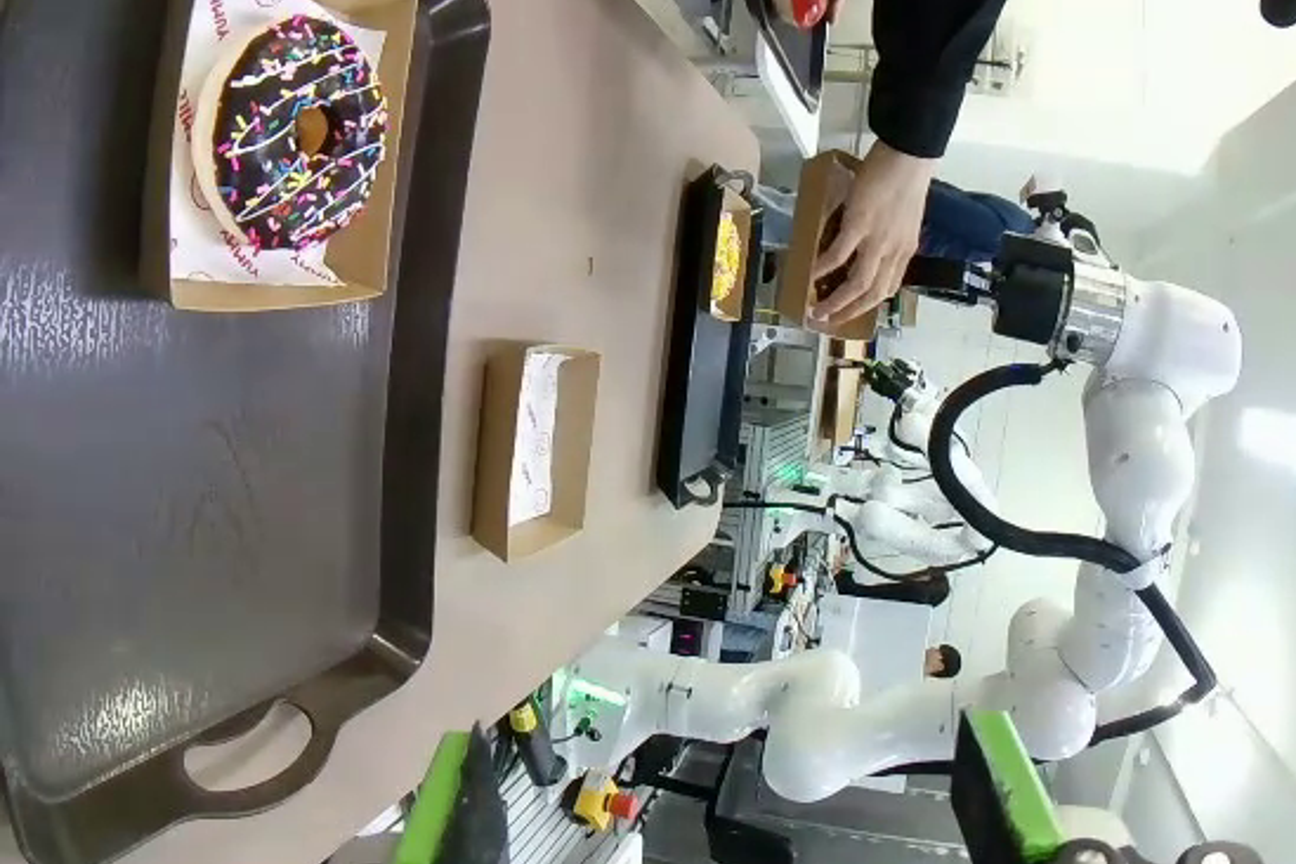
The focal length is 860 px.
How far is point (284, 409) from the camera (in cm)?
36.0
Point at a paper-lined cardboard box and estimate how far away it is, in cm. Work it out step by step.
Pixel: (537, 475)
Edge pixels: (525, 555), (544, 346)
Size in pixels = sqrt((544 - 525)^2 + (555 - 346)^2) = 210 px
Actual size: about 15.4 cm
Distance from the camera = focal length * actual size / size in pixels = 860 * 15.4 / 210 = 63.1 cm
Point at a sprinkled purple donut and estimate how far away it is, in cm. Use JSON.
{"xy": [300, 116], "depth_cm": 27.2}
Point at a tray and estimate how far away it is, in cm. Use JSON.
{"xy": [218, 480], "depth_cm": 32.2}
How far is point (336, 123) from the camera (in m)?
0.292
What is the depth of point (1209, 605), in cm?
344.7
